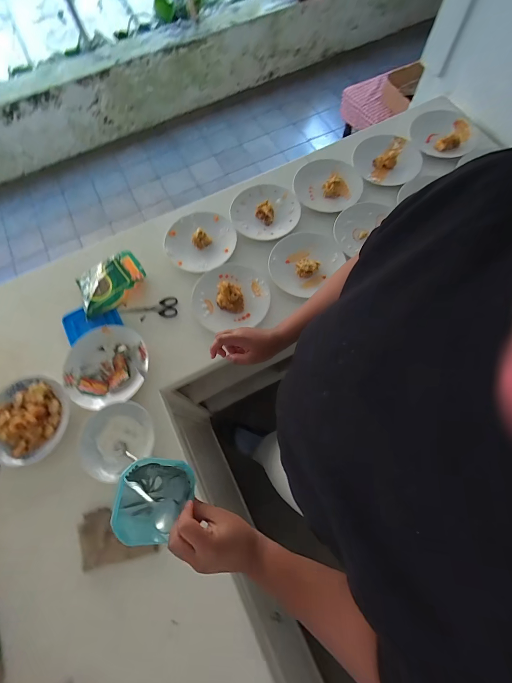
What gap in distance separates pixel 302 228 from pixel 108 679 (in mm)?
1081

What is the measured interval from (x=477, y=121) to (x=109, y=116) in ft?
7.549

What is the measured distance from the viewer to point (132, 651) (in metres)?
0.602

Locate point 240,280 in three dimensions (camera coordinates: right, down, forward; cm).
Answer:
(-4.3, -16.6, 82.3)

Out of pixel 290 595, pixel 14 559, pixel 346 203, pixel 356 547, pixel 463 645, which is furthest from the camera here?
pixel 346 203

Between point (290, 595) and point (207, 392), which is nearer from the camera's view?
point (290, 595)

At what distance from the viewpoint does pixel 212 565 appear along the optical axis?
380mm

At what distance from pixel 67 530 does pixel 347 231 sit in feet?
3.269

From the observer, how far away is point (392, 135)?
0.978m

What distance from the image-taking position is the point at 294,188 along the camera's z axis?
3.102 feet

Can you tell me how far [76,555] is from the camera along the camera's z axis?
2.046 feet

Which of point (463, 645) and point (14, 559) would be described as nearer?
point (463, 645)

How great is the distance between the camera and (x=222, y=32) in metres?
2.052

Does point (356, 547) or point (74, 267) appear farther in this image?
point (74, 267)

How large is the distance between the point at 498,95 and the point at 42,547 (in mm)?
1601

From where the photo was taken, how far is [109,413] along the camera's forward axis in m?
0.692

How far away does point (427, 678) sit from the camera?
195mm

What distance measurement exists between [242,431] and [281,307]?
0.798 meters

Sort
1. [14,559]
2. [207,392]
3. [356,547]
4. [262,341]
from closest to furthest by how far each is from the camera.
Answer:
[356,547], [262,341], [14,559], [207,392]

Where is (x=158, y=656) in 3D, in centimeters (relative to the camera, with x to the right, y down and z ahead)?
(-20.1, 64.7, 61.6)

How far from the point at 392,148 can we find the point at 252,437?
47.03 inches

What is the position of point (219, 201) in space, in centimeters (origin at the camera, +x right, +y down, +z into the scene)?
(-11.1, -42.2, 90.2)

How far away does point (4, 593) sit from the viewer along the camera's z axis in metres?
0.605
